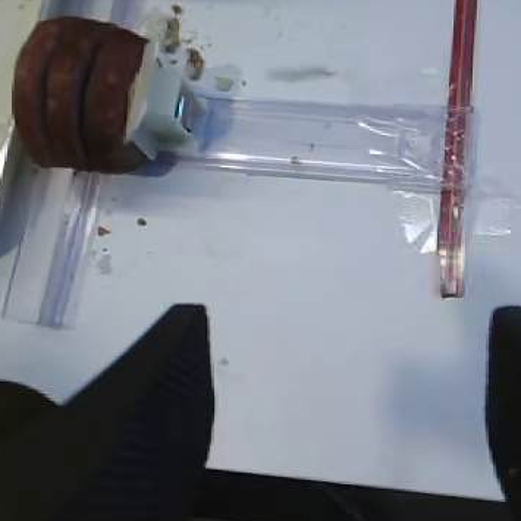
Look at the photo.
The forward distance from the fingertips along the approach axis to the long red rod is 229 millimetres.
With respect to the gripper tips, the lateral displacement of the dark-rimmed round meat patties is 103 millimetres left.
In the gripper's forward direction, the gap from the tips to the dark-rimmed round meat patties measures 161 millimetres.
The TCP must translate sideways to align with the long red rod, by 54 millimetres right.
